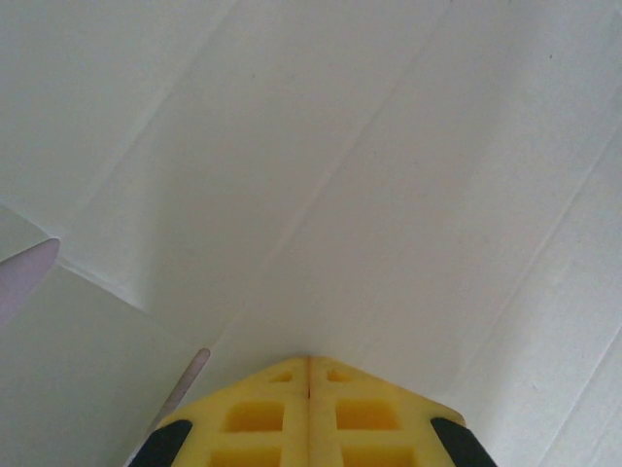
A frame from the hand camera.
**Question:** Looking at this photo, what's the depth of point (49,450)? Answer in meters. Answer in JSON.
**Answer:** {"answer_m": 0.081}

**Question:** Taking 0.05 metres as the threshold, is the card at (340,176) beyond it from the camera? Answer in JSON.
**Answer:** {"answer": true}

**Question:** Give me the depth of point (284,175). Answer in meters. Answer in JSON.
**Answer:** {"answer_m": 0.088}

